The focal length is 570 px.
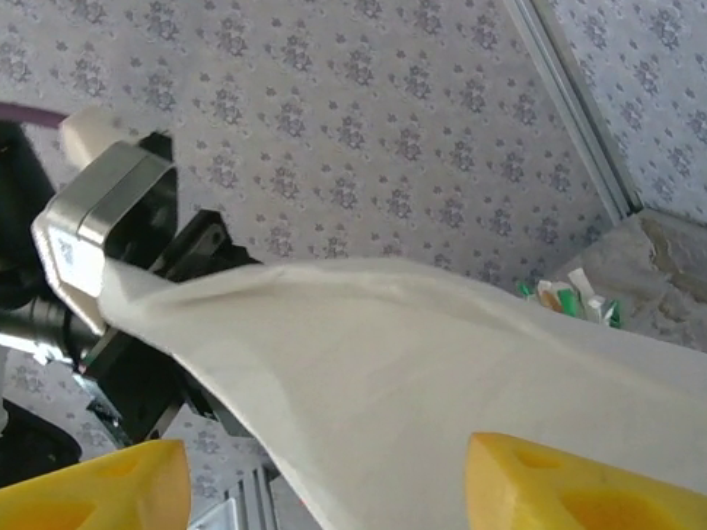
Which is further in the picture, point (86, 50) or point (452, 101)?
point (452, 101)

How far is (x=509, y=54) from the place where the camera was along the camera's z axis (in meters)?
0.81

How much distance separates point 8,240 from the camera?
0.24 m

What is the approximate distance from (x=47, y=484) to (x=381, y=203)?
2.560 ft

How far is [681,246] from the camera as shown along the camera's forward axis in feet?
2.58

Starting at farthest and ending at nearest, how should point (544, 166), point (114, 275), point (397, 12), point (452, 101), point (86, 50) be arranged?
point (544, 166), point (452, 101), point (397, 12), point (86, 50), point (114, 275)

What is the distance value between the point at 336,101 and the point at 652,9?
38.1 centimetres

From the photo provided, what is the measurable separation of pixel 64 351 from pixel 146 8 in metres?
0.56

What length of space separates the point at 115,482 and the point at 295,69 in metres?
0.73

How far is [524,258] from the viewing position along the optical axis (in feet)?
3.08

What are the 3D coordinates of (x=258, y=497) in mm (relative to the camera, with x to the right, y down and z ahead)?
(-148, 362, 887)

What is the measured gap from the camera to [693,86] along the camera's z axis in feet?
2.13

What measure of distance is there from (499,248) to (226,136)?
0.46 meters

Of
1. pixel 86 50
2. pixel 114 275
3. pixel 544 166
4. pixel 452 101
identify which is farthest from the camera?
pixel 544 166

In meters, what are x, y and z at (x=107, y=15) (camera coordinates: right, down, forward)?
(-0.298, -0.303, 0.661)

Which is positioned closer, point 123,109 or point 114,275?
point 114,275

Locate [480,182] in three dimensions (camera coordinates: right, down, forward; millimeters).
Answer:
(191, -125, 870)

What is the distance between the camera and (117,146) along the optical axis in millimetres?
187

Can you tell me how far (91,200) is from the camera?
0.582 ft

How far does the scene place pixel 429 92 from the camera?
2.626 feet

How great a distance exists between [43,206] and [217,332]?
0.12 meters

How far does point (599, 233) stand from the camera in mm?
960

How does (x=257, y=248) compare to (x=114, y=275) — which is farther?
(x=257, y=248)
